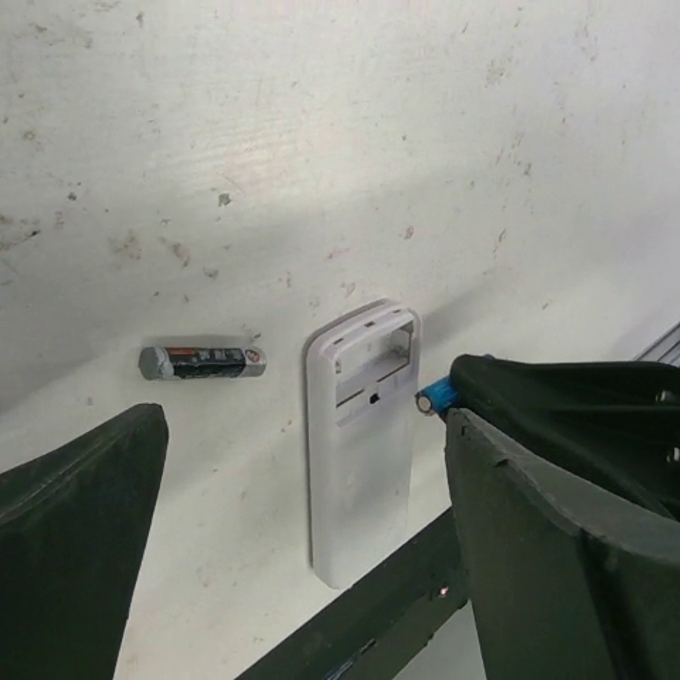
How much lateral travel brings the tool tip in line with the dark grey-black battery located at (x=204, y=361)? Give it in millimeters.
Just about 32 mm to the left.

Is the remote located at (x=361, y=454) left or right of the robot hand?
From what I can see, right.

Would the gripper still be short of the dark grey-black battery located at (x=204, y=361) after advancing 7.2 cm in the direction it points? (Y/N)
N

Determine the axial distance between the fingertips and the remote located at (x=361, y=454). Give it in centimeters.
Around 4.5 cm to go.

